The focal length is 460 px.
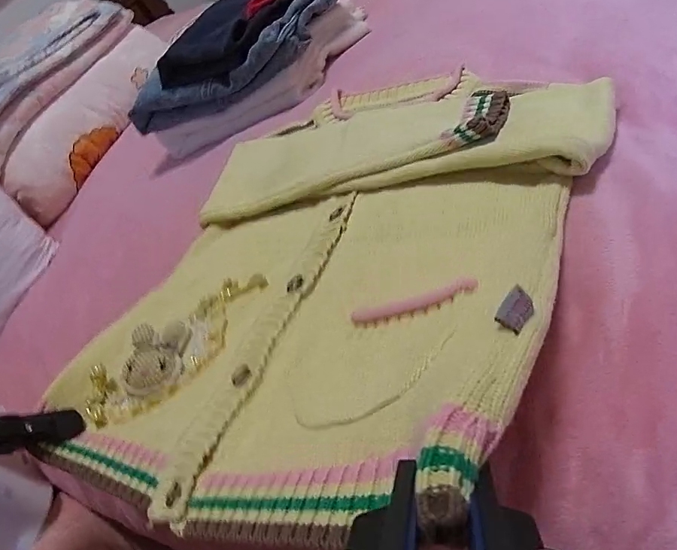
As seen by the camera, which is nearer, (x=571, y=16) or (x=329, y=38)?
(x=571, y=16)

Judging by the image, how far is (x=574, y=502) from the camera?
6.03 inches

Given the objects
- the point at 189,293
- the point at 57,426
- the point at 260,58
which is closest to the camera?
the point at 57,426

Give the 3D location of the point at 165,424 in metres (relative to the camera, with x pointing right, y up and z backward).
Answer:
(-0.106, -0.083, -0.250)

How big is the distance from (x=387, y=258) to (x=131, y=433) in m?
0.191

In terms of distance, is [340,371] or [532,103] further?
[532,103]

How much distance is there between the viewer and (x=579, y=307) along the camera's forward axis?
0.204 m

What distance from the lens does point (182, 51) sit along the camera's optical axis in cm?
53.2

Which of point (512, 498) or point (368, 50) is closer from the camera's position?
point (512, 498)

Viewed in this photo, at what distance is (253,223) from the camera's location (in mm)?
392

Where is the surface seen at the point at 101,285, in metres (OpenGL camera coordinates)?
(-0.291, -0.001, -0.510)

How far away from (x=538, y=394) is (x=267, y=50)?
0.479 metres

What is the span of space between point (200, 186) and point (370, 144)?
25.1 cm

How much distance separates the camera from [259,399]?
0.766 feet

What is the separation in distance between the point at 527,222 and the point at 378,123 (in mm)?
187

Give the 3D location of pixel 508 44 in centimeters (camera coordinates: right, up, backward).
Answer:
(15.9, 24.6, -41.2)

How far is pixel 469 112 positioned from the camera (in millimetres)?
323

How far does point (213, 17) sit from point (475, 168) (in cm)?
49.9

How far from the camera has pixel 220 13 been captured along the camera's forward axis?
0.576m

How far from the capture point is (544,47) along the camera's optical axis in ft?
1.252

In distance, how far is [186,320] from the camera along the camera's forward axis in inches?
13.20

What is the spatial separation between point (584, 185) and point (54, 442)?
0.373m

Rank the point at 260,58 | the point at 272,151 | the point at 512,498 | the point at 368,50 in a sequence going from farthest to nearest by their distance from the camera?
the point at 368,50 → the point at 260,58 → the point at 272,151 → the point at 512,498
